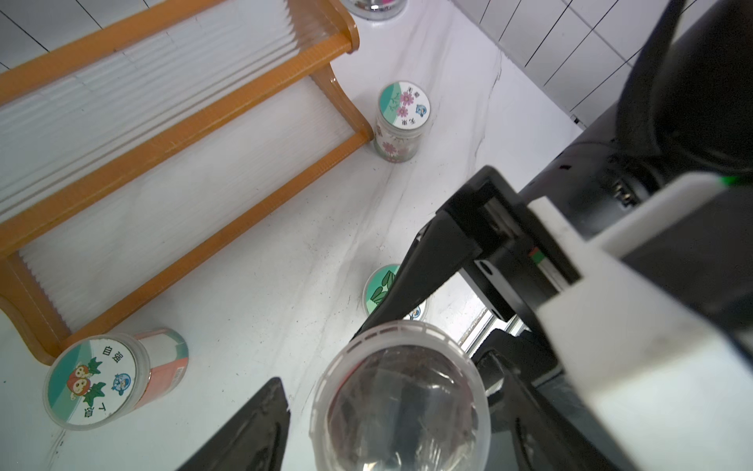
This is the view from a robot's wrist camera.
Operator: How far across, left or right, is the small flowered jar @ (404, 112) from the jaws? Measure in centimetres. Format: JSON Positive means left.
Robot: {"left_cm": -2.1}
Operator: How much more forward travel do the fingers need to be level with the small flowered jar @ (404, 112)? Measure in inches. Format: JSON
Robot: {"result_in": 13.7}
